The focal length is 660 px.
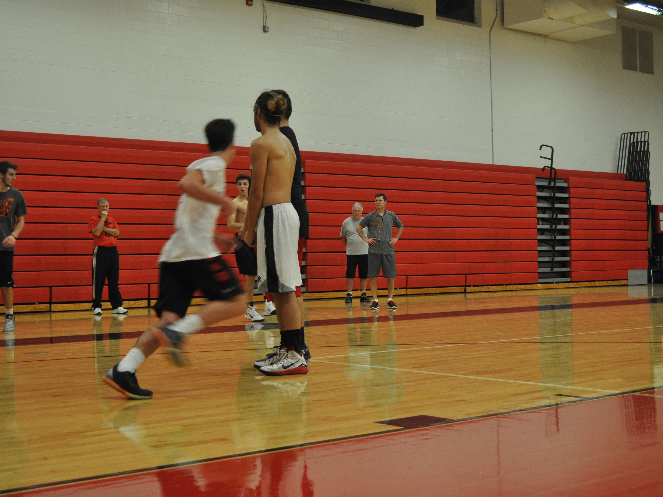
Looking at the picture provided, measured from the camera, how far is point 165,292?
3117mm

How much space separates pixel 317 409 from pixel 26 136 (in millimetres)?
8151

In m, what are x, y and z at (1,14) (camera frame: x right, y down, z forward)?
(-4.66, -3.31, 9.24)

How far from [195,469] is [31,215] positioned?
27.6 ft

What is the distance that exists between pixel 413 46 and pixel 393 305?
6650 millimetres

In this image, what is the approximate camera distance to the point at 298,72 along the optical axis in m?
11.8

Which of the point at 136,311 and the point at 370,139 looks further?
the point at 370,139

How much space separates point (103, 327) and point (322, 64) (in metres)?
7.04

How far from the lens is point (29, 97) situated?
939 cm

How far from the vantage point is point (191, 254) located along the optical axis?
3.08m

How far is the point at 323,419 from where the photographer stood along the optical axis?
8.31 ft

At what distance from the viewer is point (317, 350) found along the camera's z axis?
15.6ft

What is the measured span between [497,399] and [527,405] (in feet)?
0.54

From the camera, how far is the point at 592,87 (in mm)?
16083

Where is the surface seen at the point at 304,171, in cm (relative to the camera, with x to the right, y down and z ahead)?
(-47, -135, 1152)

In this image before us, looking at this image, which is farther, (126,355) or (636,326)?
(636,326)

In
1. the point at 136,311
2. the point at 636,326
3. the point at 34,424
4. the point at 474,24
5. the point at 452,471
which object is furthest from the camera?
the point at 474,24

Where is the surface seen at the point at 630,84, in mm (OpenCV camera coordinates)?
(7529, -4121, 16840)

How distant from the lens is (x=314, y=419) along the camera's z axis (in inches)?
100

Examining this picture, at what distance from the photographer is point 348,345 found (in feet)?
16.5

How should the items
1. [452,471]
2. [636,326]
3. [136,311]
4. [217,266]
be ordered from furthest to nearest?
[136,311] > [636,326] > [217,266] > [452,471]

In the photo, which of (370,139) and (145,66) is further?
(370,139)

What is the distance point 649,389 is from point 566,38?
14193 mm
